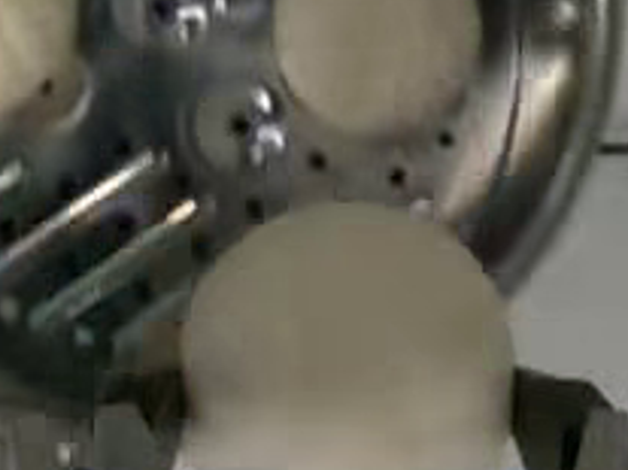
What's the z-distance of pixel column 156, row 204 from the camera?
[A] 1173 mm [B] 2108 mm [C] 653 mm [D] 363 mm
D

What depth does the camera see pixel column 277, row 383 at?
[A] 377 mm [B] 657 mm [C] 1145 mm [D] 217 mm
D

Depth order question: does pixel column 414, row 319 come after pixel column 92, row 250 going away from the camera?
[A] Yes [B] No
B

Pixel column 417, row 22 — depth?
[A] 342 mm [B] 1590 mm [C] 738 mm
A

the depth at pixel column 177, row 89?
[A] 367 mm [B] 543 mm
A

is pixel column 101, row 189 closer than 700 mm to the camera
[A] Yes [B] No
A

